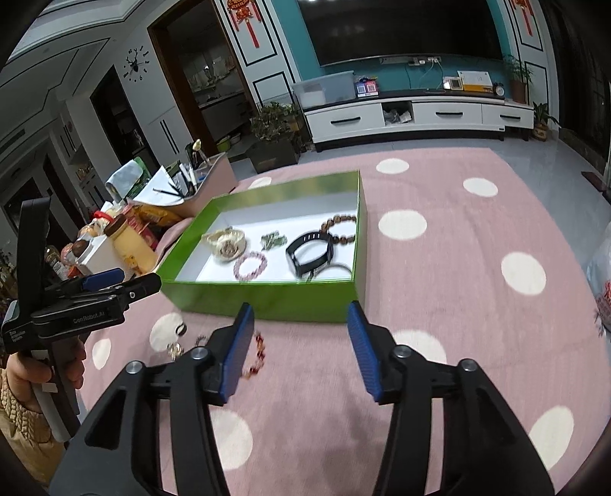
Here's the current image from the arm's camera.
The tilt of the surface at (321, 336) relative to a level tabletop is 0 deg.
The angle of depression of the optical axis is 40 deg.
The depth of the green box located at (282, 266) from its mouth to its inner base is 7 centimetres.
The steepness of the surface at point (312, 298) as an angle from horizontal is 90 deg.
